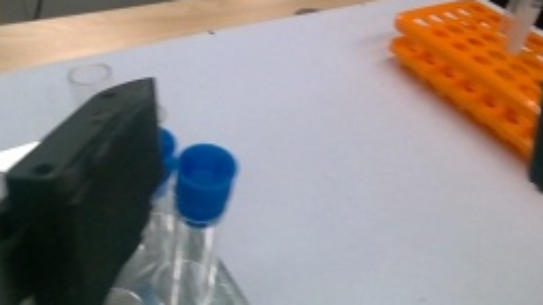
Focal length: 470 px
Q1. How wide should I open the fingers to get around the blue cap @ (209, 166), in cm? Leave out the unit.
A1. 1.3

